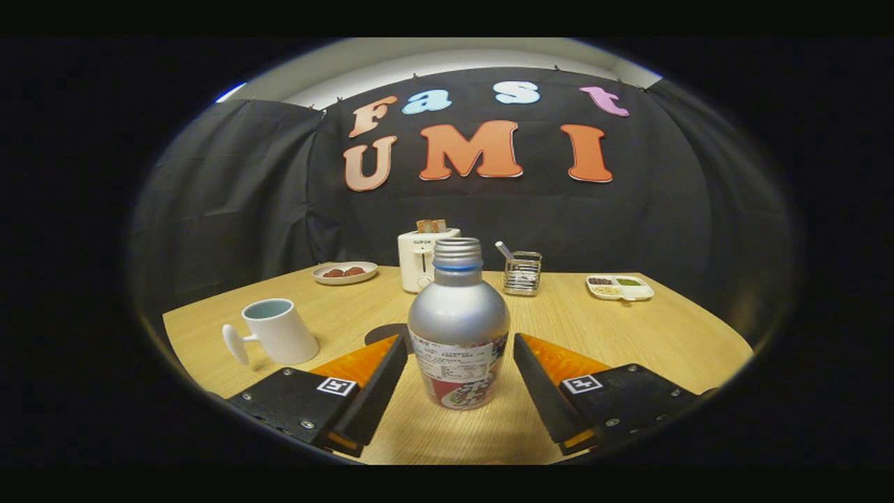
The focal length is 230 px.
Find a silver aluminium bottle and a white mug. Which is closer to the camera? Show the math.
Silver aluminium bottle: at (458, 329), depth ≈ 12.6 cm
White mug: at (280, 331), depth ≈ 18.9 cm
Depths: 12.6 < 18.9
Answer: silver aluminium bottle
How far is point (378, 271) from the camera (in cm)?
69.0
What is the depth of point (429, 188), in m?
0.79
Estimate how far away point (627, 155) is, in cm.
53.3
